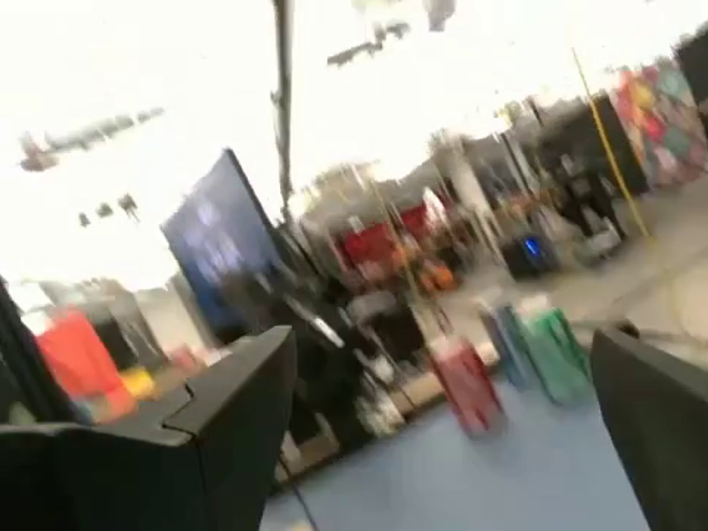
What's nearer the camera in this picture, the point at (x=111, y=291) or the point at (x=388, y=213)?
I'd say the point at (x=111, y=291).
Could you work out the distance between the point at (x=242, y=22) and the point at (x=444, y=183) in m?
My estimate is 2.28 metres.
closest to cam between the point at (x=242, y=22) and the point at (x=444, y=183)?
Looks like the point at (x=242, y=22).
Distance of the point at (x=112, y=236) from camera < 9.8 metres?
Yes.
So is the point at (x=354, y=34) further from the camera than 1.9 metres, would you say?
Yes.
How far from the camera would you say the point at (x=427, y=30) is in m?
Roughly 4.49 metres from the viewpoint.
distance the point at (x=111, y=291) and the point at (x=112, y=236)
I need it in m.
Straight line: 0.44 metres.
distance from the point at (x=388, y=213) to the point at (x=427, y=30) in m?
Close to 1.78 metres.
